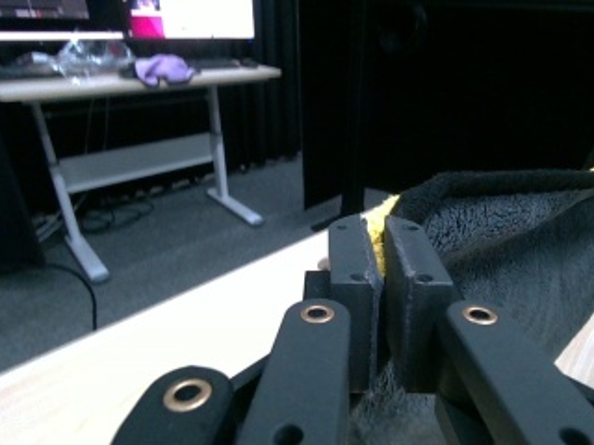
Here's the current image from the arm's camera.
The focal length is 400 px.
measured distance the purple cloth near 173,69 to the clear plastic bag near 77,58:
345 millimetres
